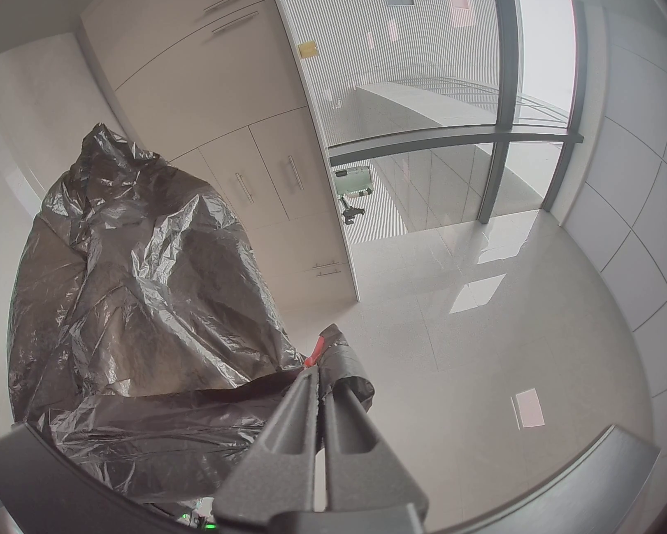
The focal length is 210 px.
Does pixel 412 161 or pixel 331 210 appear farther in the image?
pixel 412 161

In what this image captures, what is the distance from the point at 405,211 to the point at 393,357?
1109mm

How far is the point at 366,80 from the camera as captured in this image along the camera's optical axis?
2.988 ft

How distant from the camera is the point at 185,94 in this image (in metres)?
0.488

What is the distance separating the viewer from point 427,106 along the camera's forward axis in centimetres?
102.3

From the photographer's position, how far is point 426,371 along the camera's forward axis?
3.692 ft

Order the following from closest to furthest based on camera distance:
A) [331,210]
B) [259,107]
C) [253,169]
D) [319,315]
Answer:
[259,107], [253,169], [331,210], [319,315]

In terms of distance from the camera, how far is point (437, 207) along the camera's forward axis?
1668 mm

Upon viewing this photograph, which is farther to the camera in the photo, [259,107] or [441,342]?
[441,342]

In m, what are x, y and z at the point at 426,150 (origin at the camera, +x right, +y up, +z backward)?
(0.646, 0.782, -1.280)

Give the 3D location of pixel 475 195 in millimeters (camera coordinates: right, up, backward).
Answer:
(1222, 598, -1587)

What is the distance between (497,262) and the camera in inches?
57.50

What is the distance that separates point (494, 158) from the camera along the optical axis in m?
1.299

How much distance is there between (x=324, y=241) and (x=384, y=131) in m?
0.789

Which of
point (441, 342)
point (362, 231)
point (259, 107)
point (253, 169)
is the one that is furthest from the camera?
point (362, 231)

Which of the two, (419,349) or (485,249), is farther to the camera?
(485,249)

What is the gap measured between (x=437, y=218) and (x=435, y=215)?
52mm

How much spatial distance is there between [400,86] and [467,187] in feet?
3.257

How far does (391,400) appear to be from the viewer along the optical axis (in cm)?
107.0

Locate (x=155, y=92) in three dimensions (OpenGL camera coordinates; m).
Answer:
(-0.607, 0.611, -0.449)

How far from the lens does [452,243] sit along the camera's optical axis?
1.686 meters

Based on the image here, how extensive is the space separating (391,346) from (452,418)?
0.554 metres

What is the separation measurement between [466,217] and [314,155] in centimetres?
166.3
